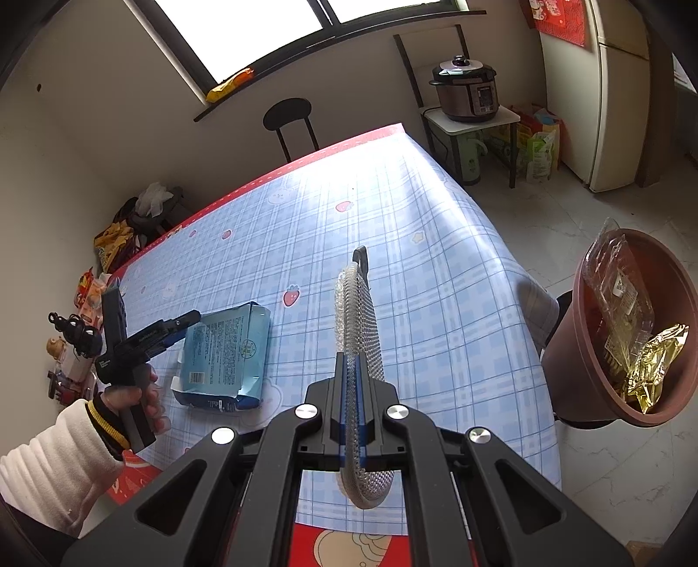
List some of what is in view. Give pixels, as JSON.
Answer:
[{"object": "window", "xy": [261, 39]}]

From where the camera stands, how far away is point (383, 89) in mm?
1056

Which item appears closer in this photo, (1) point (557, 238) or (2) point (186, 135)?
(1) point (557, 238)

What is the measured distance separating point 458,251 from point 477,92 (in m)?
0.975

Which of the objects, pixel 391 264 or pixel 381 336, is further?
pixel 391 264

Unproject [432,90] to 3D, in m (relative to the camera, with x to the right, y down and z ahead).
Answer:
(0.443, -1.035, 1.062)

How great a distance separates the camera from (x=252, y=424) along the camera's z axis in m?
0.266

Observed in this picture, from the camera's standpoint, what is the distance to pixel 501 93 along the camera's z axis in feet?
3.379

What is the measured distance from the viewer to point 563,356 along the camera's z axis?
265 millimetres

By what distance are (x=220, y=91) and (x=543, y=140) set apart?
5.253 ft

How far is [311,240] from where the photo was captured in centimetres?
38.4

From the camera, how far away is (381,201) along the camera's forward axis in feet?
1.207

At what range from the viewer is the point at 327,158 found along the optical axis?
1.659 ft

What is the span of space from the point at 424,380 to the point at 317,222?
28.0 centimetres

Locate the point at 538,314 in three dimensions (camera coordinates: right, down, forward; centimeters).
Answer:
(19.0, 2.4, 21.7)

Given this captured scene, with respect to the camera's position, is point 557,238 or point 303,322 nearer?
point 303,322

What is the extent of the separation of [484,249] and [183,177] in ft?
5.191

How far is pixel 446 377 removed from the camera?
0.673 feet
